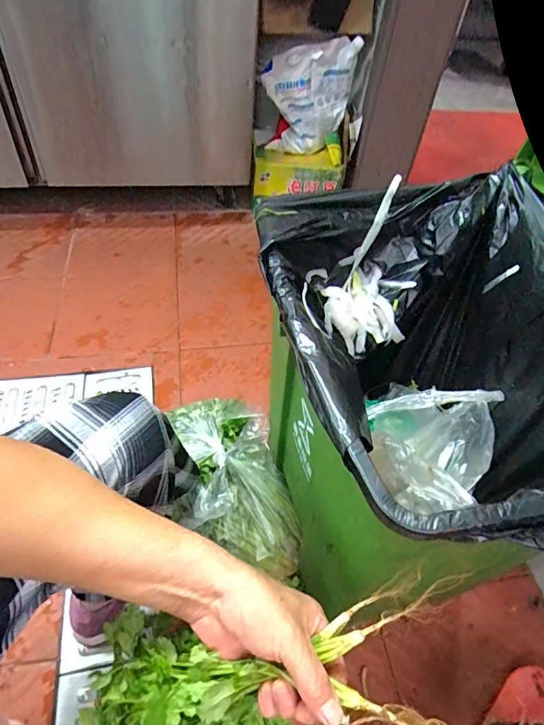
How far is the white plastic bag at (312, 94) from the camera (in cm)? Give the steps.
Opposite edges: (312, 43), (312, 152)
Actual size ~ 29.9 cm
Size in pixels = 152 - 43 = 109 px
Focal length ~ 450 px
Distance from the camera = focal length * actual size / size in pixels = 450 * 29.9 / 109 = 123.4 cm
